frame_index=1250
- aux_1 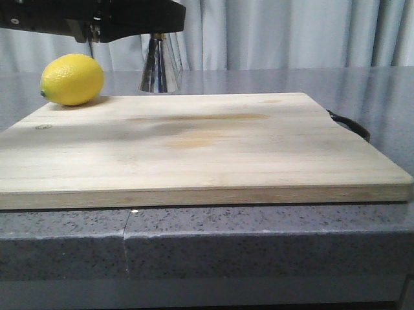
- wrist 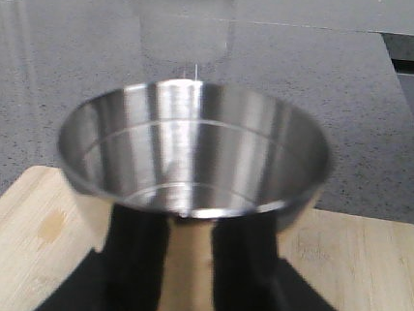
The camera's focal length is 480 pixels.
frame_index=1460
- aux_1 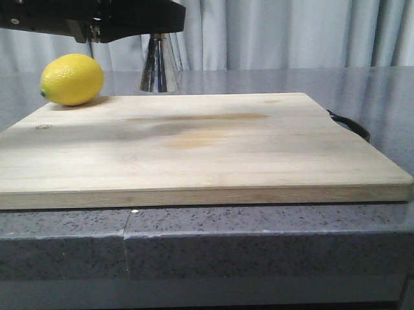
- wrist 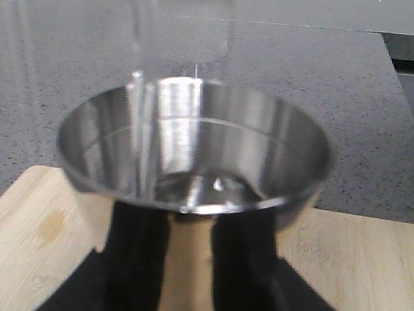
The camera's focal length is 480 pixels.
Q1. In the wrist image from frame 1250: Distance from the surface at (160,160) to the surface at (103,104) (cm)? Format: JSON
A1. {"result_cm": 2.0}

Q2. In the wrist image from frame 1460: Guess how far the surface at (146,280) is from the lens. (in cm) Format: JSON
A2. {"result_cm": 7.6}

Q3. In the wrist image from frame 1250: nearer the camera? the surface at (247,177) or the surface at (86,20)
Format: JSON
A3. {"result": "surface at (247,177)"}

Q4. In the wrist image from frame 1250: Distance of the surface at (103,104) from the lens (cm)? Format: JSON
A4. {"result_cm": 9.2}

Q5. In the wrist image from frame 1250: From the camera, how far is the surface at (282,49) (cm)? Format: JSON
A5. {"result_cm": 63.8}

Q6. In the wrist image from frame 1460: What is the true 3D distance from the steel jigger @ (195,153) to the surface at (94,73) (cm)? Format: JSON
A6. {"result_cm": 46.7}

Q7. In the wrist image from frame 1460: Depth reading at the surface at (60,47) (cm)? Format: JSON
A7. {"result_cm": 61.0}

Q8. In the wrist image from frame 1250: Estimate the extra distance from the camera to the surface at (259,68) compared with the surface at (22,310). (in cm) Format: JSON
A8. {"result_cm": 33.1}

